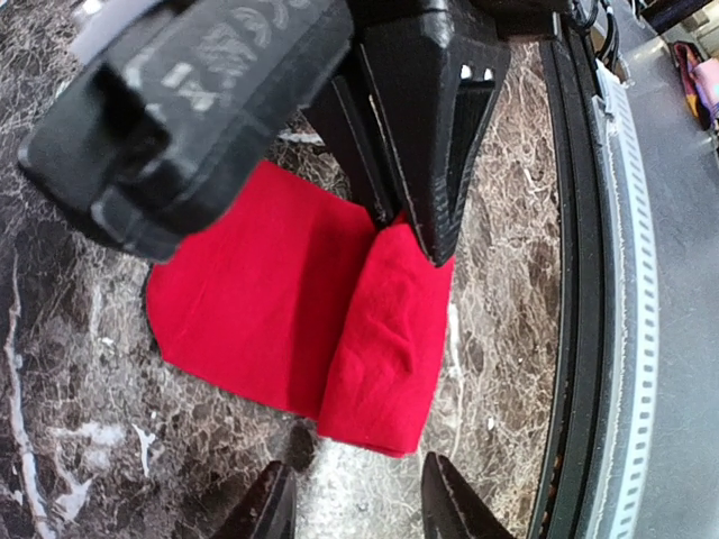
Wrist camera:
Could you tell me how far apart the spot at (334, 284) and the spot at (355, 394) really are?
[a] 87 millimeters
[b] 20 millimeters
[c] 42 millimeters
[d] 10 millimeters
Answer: [c]
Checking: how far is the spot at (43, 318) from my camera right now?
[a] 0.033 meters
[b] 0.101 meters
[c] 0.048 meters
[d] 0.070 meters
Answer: [b]
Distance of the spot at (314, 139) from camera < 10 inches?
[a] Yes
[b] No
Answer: [a]
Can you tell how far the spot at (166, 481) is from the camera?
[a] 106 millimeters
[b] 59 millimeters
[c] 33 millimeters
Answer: [a]
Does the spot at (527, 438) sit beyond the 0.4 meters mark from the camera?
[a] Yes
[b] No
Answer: [b]
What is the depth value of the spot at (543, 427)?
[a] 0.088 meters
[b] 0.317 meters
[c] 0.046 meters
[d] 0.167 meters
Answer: [d]
